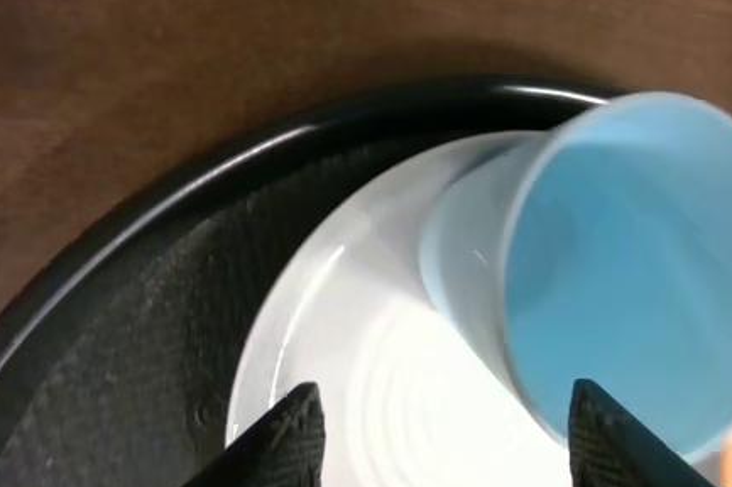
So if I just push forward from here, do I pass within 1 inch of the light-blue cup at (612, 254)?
No

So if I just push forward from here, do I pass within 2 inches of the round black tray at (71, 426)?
No

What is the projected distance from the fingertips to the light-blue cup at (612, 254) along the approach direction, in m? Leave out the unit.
0.076

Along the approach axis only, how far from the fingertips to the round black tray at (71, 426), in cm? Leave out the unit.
4.2

